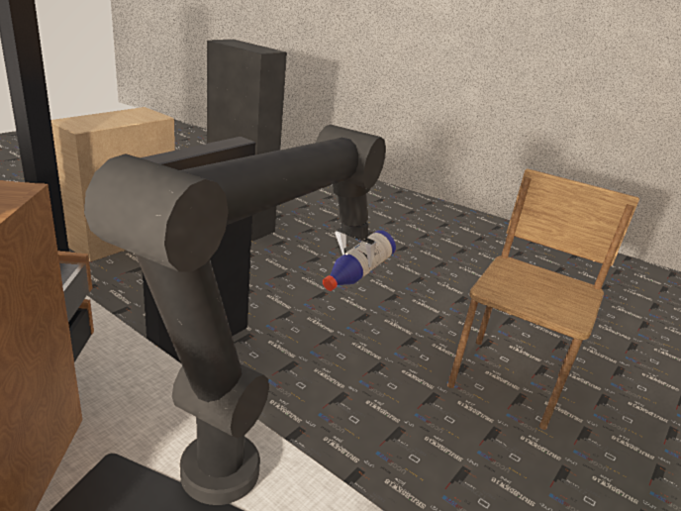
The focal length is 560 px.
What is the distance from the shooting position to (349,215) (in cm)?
113.5

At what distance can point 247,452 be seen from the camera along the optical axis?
3.096ft

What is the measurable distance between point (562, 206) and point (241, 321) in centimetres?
141.7

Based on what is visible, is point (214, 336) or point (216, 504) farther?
point (216, 504)

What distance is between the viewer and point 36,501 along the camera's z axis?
2.737 feet

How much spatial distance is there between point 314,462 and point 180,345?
409 mm

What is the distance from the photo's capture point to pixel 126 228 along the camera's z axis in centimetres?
55.7

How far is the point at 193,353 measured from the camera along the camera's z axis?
717 millimetres

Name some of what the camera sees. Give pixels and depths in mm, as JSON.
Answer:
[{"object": "bottle", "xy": [359, 260], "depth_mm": 1199}]

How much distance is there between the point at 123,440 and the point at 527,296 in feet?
5.25

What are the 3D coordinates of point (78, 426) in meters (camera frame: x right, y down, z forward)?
(-0.475, 0.310, 0.987)

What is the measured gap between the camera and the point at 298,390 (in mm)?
2183

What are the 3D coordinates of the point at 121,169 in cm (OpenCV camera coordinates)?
(-22.8, -8.9, 57.4)

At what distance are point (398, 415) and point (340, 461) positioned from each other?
0.34 metres

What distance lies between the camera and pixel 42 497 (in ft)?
2.80

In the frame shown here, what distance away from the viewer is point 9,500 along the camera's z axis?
0.75m
